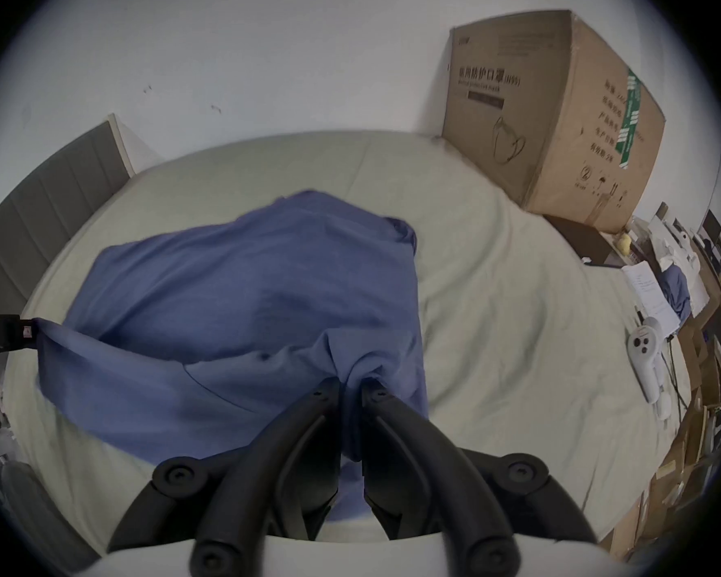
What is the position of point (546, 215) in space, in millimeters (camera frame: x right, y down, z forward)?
(449, -170, 424)

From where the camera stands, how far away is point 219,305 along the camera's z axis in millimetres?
223

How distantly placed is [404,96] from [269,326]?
951mm

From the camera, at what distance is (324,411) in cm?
8.1

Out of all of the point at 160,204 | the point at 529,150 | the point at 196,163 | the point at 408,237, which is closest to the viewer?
the point at 408,237

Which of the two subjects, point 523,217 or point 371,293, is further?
point 523,217

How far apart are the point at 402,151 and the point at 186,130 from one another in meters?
0.91

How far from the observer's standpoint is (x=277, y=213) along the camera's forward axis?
0.994 ft

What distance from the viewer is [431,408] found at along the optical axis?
178mm

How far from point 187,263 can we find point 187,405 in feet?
0.63

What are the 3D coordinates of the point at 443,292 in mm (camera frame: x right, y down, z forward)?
(97, 5, 260)

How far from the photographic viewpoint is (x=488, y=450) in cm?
15.1

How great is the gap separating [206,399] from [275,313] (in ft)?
0.35

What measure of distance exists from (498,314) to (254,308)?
0.27 meters

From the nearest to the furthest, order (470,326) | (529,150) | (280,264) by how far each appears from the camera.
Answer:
(470,326) < (280,264) < (529,150)

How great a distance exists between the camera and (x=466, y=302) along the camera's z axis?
0.826 ft

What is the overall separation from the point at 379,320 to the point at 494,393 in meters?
0.14

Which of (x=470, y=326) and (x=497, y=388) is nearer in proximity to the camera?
(x=497, y=388)

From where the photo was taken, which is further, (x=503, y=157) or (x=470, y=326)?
(x=503, y=157)

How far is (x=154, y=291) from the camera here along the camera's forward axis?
0.22 metres

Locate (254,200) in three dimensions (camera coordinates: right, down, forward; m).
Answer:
(-0.199, -0.167, 0.387)

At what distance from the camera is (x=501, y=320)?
9.32 inches

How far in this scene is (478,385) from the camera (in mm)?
190
